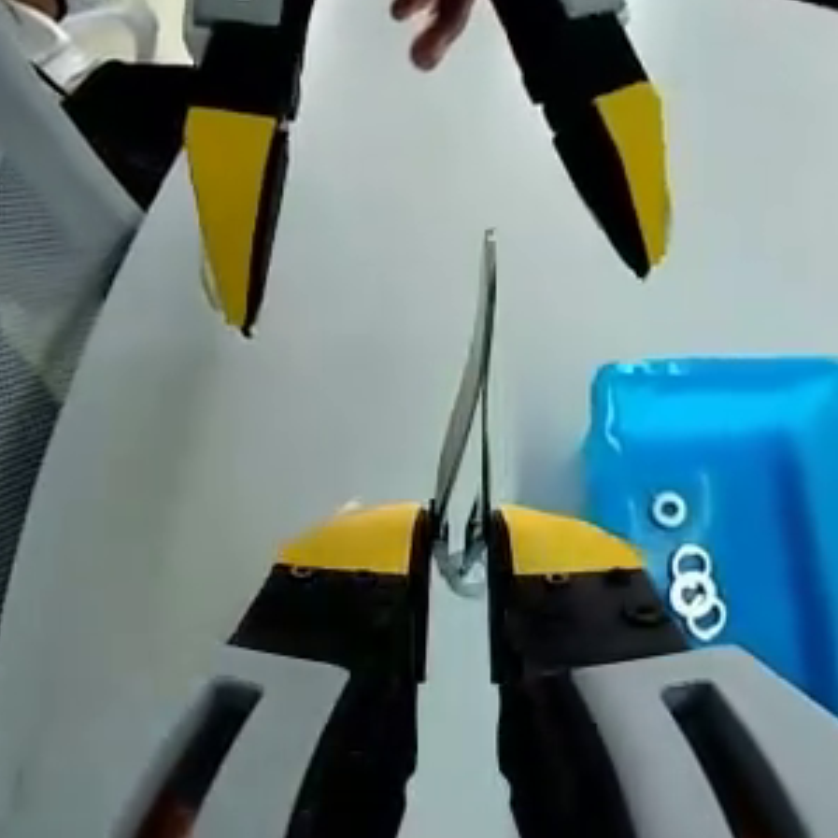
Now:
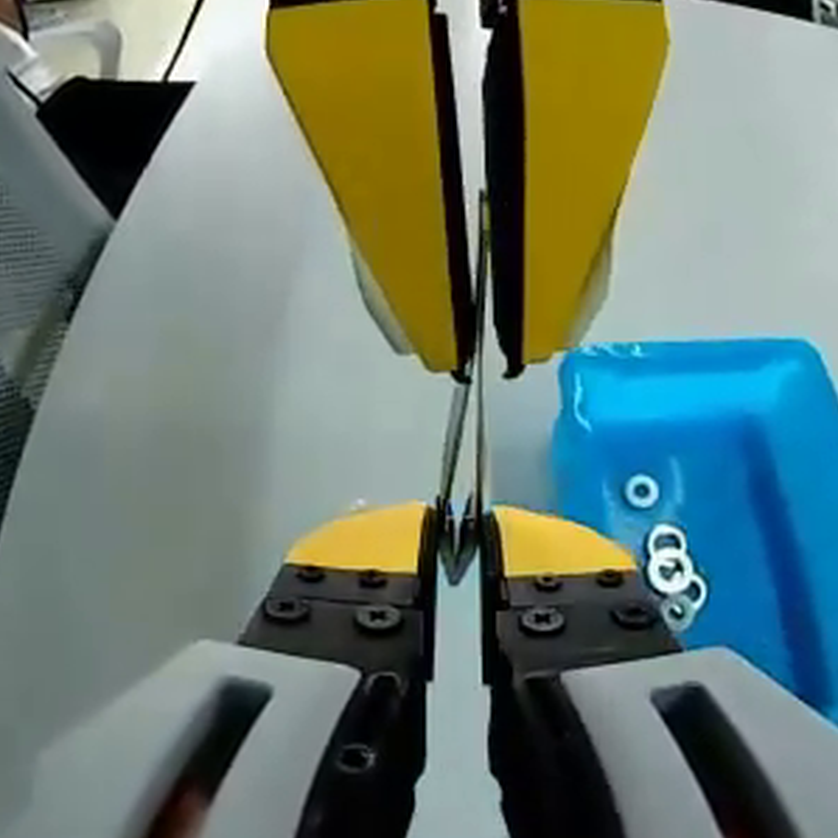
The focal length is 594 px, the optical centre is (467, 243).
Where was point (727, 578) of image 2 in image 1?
[748, 603]
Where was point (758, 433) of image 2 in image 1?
[790, 452]
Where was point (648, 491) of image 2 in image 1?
[676, 510]
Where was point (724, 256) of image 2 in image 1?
[764, 263]
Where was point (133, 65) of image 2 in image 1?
[169, 48]
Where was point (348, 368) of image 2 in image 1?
[377, 372]
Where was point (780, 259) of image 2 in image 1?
[820, 267]
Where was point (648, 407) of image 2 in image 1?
[681, 423]
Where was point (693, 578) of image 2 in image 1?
[715, 602]
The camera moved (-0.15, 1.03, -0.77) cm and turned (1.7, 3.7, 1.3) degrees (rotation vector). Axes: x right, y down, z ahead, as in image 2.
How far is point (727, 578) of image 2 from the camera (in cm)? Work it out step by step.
Match in image 1: (748, 603)
Lens distortion: too large to triangulate
Depth ≈ 20.1 cm
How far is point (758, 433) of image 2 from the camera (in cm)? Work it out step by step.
Match in image 1: (790, 452)
Lens distortion: too large to triangulate
Depth ≈ 24.9 cm
